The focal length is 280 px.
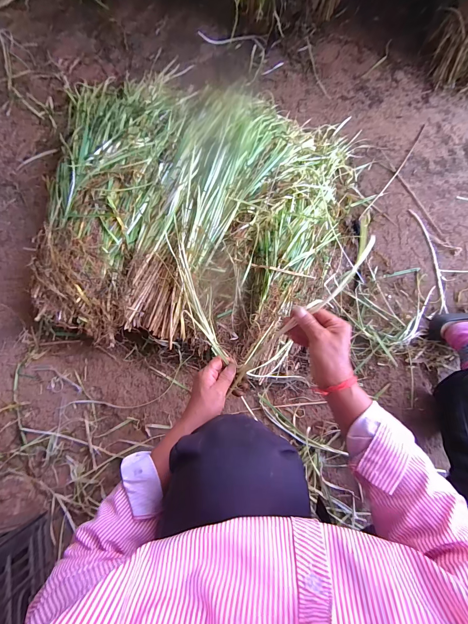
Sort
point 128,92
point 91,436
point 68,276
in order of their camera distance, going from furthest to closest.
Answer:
point 128,92, point 91,436, point 68,276

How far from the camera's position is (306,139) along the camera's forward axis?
2.374 ft

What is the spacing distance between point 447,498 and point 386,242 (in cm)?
60.4

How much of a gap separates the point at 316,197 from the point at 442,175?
388 mm

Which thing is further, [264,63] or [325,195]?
[264,63]

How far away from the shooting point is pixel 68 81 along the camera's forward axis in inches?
30.68

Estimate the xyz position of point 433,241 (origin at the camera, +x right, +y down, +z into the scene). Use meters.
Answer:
(0.523, -0.184, 0.733)

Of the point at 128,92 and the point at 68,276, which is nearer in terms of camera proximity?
the point at 68,276

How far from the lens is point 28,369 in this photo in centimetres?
68.4

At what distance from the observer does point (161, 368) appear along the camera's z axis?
2.262ft

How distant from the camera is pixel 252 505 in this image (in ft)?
0.864

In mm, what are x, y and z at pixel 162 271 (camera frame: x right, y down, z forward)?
(-165, -93, 641)

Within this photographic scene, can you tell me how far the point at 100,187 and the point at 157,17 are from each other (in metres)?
0.624

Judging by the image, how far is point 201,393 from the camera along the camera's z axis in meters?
0.411

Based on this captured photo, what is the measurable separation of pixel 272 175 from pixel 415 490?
63.3 centimetres

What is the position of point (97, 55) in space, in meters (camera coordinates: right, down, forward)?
(-0.391, -0.735, 0.801)

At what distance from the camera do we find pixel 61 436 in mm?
662

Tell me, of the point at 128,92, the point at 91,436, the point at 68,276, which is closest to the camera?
the point at 68,276

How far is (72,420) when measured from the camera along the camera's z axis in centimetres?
66.9

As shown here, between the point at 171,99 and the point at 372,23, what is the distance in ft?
2.067

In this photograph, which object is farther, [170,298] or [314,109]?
[314,109]

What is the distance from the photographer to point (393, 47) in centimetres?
80.8

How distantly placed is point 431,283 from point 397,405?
0.325 metres
